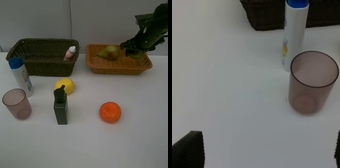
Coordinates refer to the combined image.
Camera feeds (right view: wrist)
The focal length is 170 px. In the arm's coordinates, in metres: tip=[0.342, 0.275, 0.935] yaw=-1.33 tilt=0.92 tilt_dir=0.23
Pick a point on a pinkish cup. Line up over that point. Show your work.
Pinkish cup: at (312, 82)
Going straight down, the gripper lands at: (259, 165)
Error right in the picture ≈ 0.099 m
Error up in the picture ≈ 0.139 m
Picture right, in the arm's axes = (cos(yaw), sin(yaw)) = (cos(-1.33), sin(-1.33)) = (0.238, -0.971)
Picture up, in the arm's axes = (-sin(yaw), cos(yaw)) = (0.971, 0.238)
Move = error right × picture right + error up × picture up = 0.099 × (0.238, -0.971) + 0.139 × (0.971, 0.238) = (0.159, -0.063) m
New position = tip + move = (0.342, 0.275) + (0.159, -0.063) = (0.501, 0.212) m
Distance to move = √(0.159² + (-0.063)²) = 0.171 m
Lined up before moving (within 0.02 m)? 0.171 ≥ 0.02, so no
